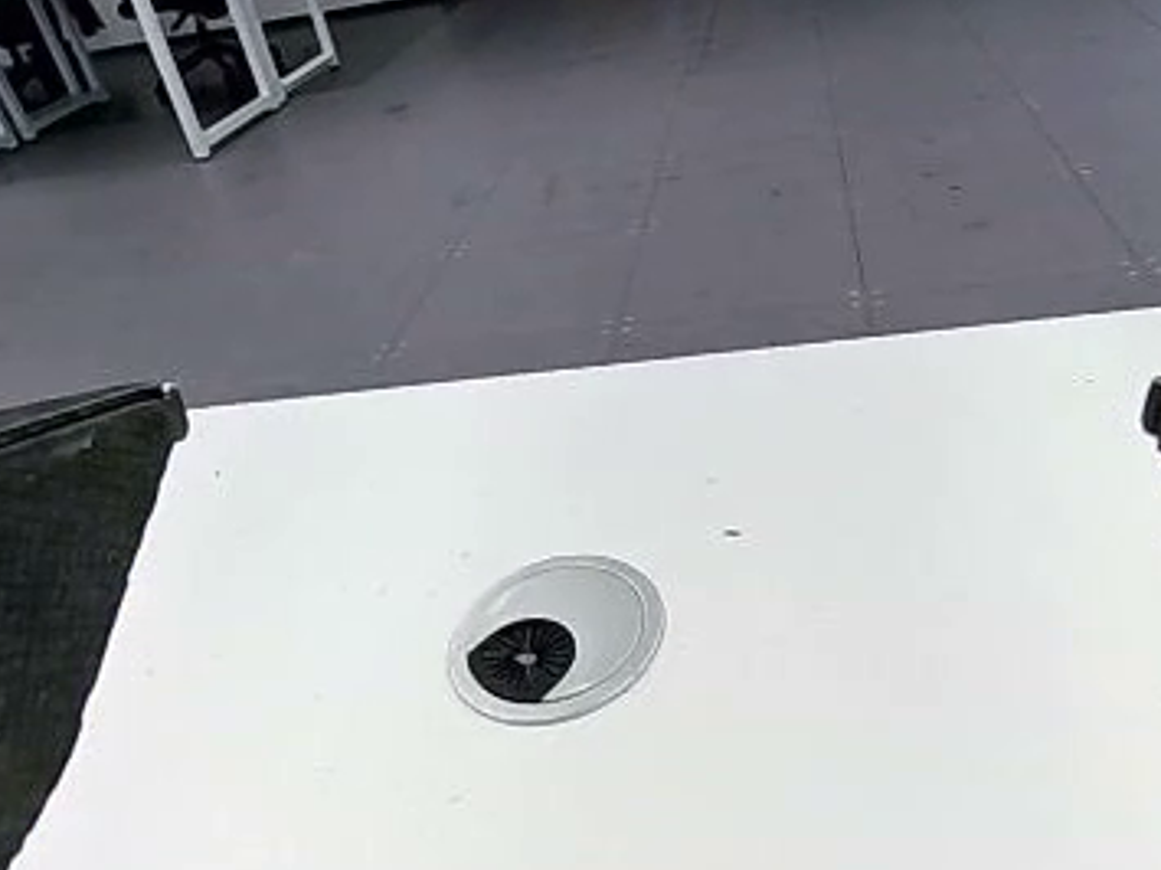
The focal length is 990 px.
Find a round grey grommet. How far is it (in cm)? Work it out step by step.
Pixel: (560, 639)
Endpoints: (452, 641), (658, 641)
Span in the image = 658 - 452 = 206 px
Physical span ≈ 6.1 cm
Depth = focal length * physical span / span in the image = 990 * 6.1 / 206 = 29.3 cm
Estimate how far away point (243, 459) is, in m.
0.386
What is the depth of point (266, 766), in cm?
25.8
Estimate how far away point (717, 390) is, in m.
0.372
